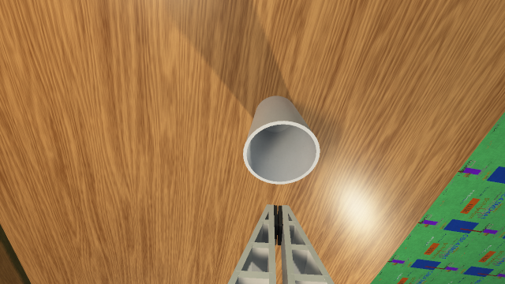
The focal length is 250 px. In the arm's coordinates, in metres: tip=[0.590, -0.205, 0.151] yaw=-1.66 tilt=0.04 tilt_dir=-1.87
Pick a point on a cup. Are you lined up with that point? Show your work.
Cup: pixel (280, 143)
Where the gripper would land: (268, 116)
Gap right in the picture ≈ 0.013 m
Gap up in the picture ≈ -0.022 m
Picture right, in the arm's axes = (cos(yaw), sin(yaw)) = (cos(-1.66), sin(-1.66)) = (-0.089, -0.996)
Picture up, in the arm's axes = (-sin(yaw), cos(yaw)) = (0.996, -0.089)
Move = gap right × picture right + gap up × picture up = 0.013 × (-0.089, -0.996) + (-0.022) × (0.996, -0.089) = (-0.023, -0.011) m
New position = tip + move = (0.590, -0.205) + (-0.023, -0.011) = (0.567, -0.216) m
Distance to move = √((-0.023)² + (-0.011)²) = 0.025 m
Lined up (within 0.02 m)? 0.025 ≥ 0.02, so no
